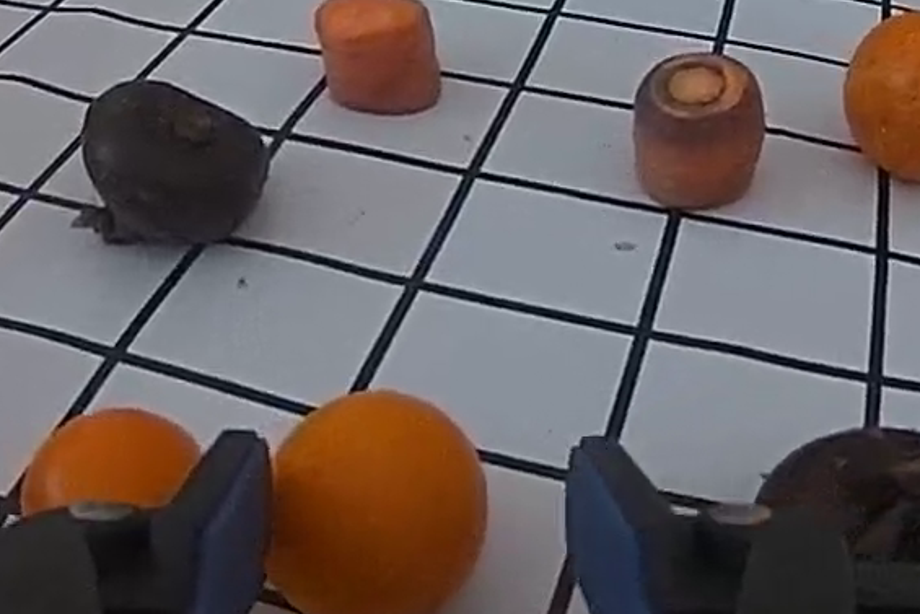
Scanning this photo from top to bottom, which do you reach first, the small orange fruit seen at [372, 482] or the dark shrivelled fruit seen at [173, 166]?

the dark shrivelled fruit

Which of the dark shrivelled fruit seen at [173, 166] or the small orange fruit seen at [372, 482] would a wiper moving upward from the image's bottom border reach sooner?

the small orange fruit

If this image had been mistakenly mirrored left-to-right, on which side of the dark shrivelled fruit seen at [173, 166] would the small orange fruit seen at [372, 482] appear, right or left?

left

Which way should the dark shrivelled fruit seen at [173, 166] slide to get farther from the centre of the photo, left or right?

left

